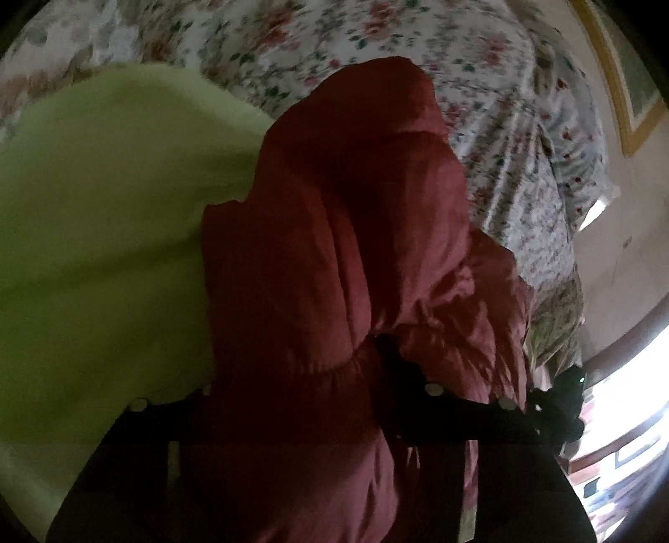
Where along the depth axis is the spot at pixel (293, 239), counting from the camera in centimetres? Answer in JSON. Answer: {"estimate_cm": 8.6}
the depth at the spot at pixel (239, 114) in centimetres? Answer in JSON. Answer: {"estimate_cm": 21.2}
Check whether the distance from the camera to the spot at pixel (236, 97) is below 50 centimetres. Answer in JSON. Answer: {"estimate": true}
